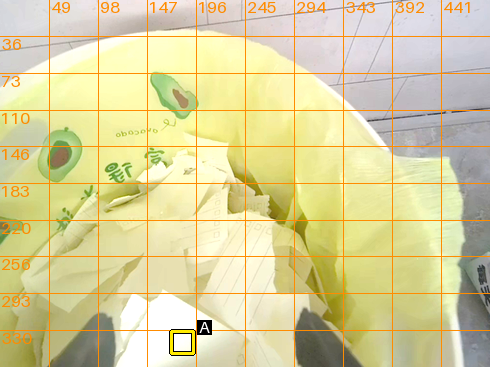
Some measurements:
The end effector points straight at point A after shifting 0.5 in left and 3.6 in down.
